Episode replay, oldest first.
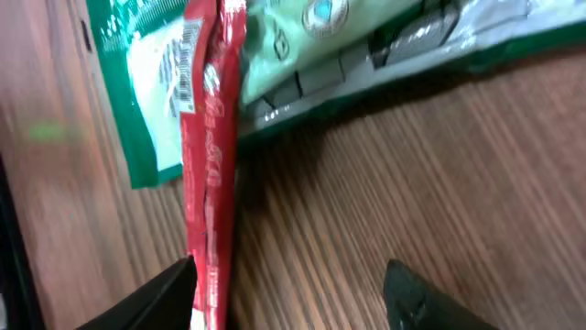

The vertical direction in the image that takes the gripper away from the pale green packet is down.
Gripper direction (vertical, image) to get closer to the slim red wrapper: up.
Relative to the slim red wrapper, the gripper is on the right.
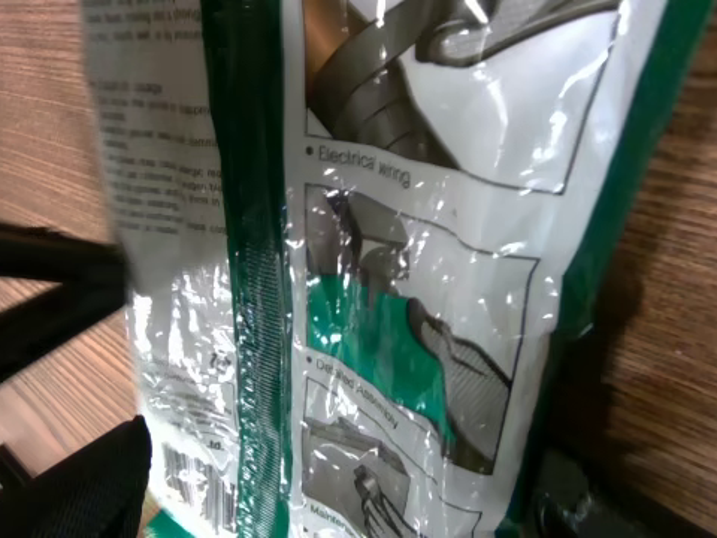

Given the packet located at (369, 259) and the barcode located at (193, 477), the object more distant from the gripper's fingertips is the barcode.
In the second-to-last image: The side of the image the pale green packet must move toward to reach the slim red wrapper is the left.
